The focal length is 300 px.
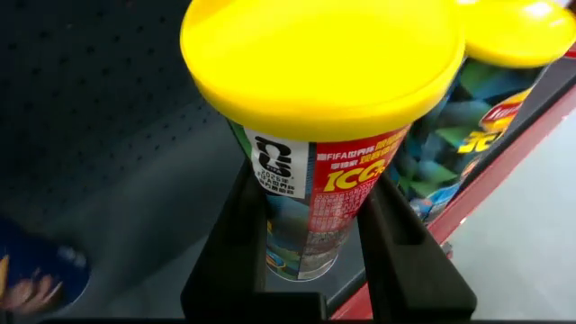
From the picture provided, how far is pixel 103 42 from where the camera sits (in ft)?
0.990

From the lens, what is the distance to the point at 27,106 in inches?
11.58

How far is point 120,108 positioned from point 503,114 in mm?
379

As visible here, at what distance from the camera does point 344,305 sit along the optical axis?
27.1cm

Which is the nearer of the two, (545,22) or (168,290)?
(545,22)

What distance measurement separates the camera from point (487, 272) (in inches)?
46.11

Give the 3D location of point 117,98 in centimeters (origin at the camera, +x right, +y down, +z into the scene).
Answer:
(-20.0, -7.9, 34.3)

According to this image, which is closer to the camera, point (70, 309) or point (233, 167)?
point (70, 309)

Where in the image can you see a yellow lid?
(314, 54)

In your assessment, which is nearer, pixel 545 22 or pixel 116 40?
pixel 545 22

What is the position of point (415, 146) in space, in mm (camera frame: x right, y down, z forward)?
(105, -17, 245)

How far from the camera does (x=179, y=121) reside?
411mm

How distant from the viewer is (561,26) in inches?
5.91

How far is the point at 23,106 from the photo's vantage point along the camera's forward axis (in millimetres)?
293

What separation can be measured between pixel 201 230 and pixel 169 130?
0.156 meters

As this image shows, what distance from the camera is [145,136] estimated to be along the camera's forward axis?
0.391 meters

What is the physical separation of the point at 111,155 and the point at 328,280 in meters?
0.308

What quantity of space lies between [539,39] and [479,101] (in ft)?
0.140
